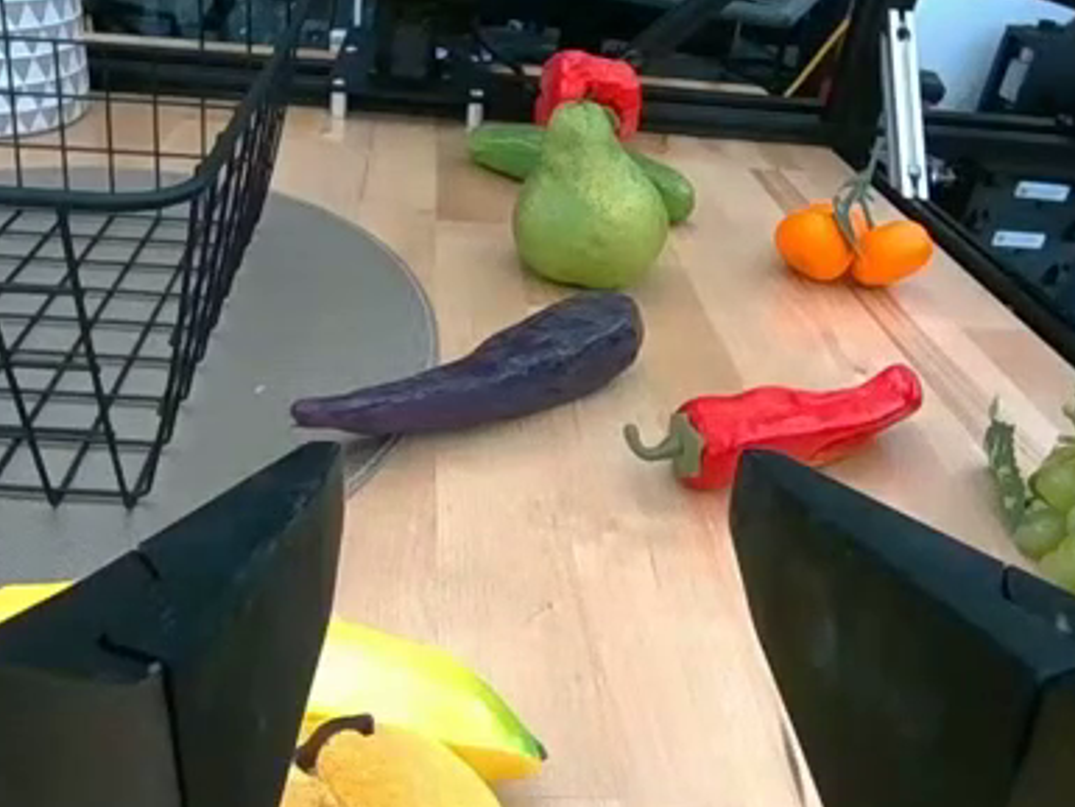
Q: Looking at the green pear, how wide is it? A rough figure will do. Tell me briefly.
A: About 3 in.
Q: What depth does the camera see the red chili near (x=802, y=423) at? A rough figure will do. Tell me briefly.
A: It's 14 in away.
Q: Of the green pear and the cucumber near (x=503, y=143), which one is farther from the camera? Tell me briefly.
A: I'd go with the cucumber.
